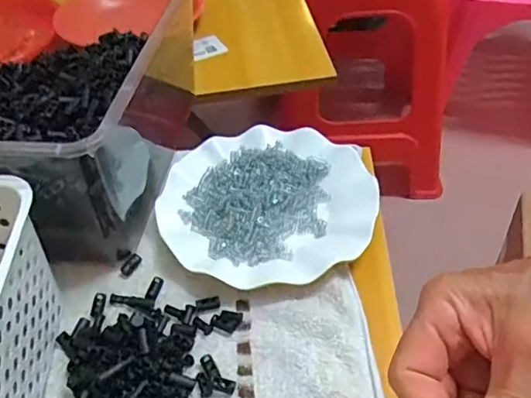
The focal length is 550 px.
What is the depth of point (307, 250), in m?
0.48
